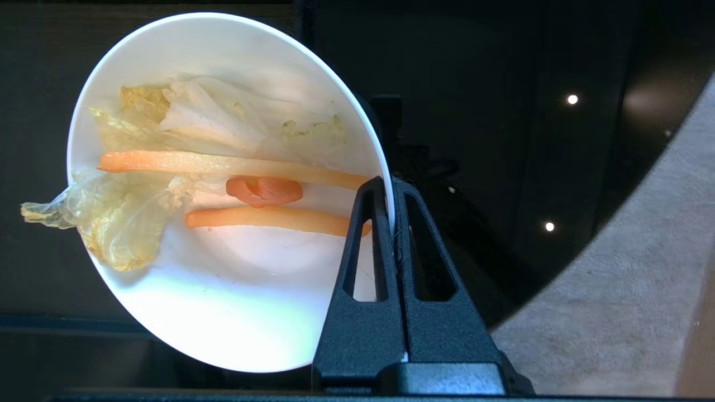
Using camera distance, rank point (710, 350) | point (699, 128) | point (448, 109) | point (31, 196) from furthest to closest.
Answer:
point (710, 350), point (699, 128), point (31, 196), point (448, 109)

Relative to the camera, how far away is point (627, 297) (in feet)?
2.302

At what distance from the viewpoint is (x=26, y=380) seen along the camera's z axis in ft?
1.018

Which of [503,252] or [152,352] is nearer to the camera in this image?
[503,252]

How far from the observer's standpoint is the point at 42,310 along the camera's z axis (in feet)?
0.957

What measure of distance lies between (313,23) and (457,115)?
0.109 meters

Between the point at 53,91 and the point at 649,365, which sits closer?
the point at 53,91

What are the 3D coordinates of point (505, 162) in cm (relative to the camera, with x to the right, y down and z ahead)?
(9.8, -2.6, 23.7)

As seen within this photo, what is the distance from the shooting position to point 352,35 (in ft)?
0.750

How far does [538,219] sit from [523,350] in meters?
0.645

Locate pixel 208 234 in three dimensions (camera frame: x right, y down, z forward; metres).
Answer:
(-0.071, 0.016, 0.171)

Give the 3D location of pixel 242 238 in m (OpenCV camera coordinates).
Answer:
(-0.056, 0.018, 0.174)

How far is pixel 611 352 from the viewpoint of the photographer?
0.736 meters

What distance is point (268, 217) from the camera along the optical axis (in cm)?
16.0

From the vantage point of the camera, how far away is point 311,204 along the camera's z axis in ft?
0.524

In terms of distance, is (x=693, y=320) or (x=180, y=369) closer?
(x=180, y=369)

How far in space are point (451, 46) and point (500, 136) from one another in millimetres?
66

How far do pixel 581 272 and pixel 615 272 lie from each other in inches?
2.58

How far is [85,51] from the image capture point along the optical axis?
239 mm

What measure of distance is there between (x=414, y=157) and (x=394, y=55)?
0.219 feet

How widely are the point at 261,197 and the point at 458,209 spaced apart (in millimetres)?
146

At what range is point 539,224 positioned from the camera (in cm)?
23.5

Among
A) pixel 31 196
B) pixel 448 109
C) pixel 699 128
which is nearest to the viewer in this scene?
pixel 448 109
